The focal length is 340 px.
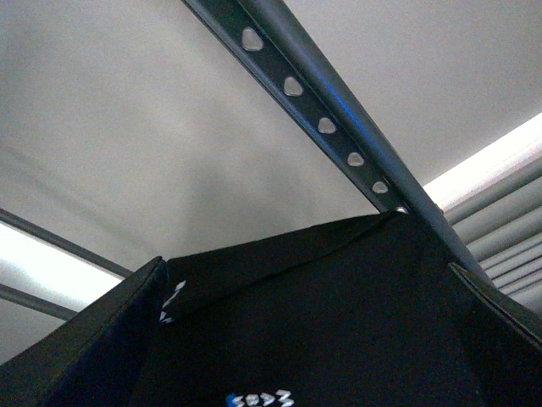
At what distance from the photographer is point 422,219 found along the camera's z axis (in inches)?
16.31

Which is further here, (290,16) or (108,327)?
(290,16)

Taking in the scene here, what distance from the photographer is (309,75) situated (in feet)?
0.930

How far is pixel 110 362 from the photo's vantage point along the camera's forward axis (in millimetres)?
72

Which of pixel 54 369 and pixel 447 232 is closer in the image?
pixel 54 369

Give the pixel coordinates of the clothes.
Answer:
(322, 314)

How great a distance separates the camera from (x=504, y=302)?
0.081 metres

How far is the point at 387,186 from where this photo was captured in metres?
0.384

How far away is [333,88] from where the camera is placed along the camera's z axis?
29.0 cm

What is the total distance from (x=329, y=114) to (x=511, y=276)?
2.849 feet

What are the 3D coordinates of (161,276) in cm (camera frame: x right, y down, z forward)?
(-3.3, 2.1, 10.3)

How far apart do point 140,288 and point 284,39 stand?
239mm

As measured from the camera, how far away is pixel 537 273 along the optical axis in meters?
0.875

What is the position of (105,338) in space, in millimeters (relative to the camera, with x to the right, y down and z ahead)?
(-34, 27, 69)

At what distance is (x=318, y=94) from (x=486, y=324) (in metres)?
0.252

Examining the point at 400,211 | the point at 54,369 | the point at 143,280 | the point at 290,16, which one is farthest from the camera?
the point at 400,211

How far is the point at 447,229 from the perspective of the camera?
431mm

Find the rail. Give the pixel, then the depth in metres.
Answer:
(326, 125), 0.330 metres

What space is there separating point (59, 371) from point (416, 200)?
391 millimetres
